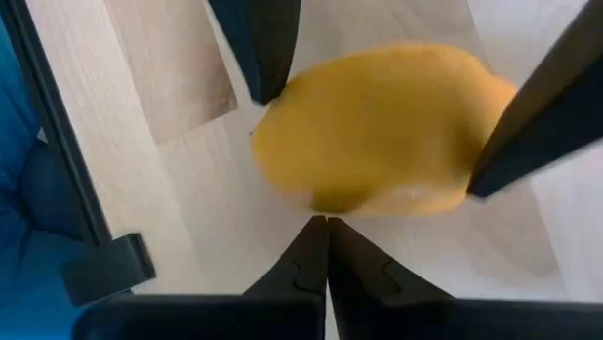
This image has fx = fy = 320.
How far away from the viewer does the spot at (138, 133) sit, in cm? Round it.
15 cm
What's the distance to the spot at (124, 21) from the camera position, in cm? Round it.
15 cm
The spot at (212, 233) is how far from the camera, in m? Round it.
0.14 m
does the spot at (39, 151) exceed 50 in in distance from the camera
no
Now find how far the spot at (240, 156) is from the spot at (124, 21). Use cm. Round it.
9 cm
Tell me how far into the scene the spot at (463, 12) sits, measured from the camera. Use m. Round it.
0.11 m
